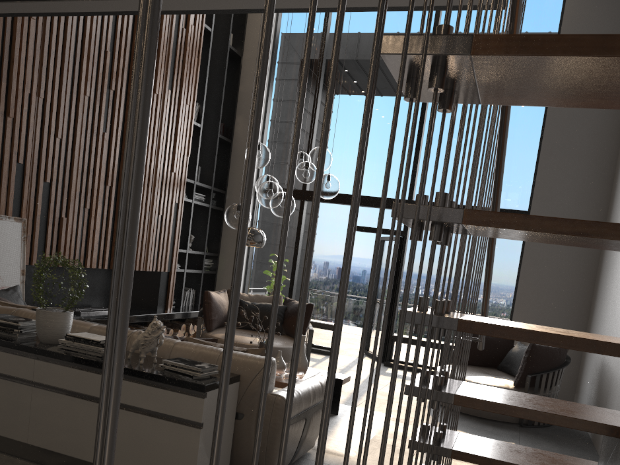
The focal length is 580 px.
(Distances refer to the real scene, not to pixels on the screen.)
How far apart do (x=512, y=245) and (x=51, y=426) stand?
678 centimetres

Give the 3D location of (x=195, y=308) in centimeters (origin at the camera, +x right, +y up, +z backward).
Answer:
(-178, -117, -890)

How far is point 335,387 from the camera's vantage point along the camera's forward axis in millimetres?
5300

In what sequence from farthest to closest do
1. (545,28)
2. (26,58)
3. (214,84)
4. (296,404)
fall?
(214,84) → (545,28) → (26,58) → (296,404)

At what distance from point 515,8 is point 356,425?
4080 millimetres

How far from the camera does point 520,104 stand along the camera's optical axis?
3.54 feet

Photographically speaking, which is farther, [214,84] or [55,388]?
[214,84]

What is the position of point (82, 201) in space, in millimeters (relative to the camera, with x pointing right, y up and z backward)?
(-2465, 323, -6410)

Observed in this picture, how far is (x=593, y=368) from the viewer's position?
6376 mm

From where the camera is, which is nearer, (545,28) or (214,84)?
(545,28)

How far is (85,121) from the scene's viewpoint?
6.38m

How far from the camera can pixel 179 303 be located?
8678 millimetres

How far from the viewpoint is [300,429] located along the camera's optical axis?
3536 mm

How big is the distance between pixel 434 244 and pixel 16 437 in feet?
10.5

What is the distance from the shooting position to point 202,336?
23.0 ft

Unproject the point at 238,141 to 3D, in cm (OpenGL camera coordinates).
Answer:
(-117, 145, -970)

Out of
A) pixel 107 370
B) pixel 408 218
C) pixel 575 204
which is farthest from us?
pixel 575 204

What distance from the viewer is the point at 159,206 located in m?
7.74

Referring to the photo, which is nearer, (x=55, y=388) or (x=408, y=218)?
(x=408, y=218)

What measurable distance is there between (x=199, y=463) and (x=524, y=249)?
628 centimetres

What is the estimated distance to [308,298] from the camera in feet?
30.6

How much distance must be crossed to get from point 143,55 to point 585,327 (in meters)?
8.39

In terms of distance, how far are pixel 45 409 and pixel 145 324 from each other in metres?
5.02
